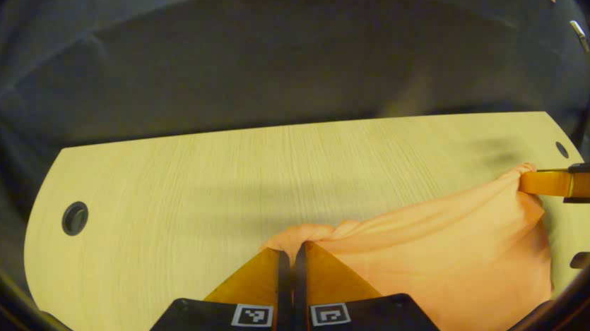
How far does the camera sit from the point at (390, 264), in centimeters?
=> Approximately 17.8 centimeters.
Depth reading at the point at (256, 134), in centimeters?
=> Approximately 32.6 centimeters.
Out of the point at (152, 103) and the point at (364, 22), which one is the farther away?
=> The point at (152, 103).
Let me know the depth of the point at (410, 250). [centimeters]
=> Approximately 18.4 centimeters.
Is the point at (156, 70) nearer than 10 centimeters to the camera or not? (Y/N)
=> N.
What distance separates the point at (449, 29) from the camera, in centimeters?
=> Approximately 18.9 centimeters.
